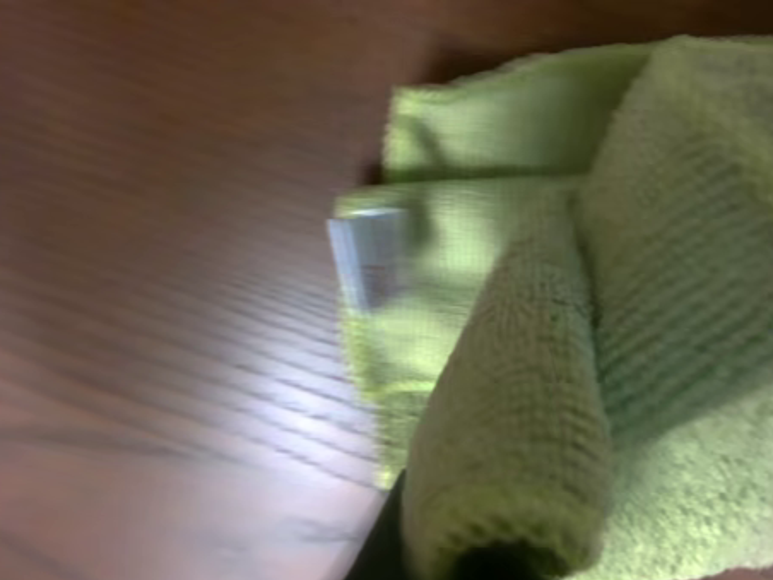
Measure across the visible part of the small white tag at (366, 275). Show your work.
Actual size ≈ 2.8 cm
Edge pixels: (366, 211), (366, 310)
Apparent size = 310 − 211 = 99 px
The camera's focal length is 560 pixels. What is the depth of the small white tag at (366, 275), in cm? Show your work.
Distance = focal length × actual size ÷ apparent size = 560 × 2.8 ÷ 99 = 15.8 cm
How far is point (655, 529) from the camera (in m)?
0.10
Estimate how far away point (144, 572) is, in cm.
20.6
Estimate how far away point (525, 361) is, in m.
0.08
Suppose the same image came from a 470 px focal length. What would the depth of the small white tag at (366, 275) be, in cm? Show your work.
Distance = focal length × actual size ÷ apparent size = 470 × 2.8 ÷ 99 = 13.3 cm
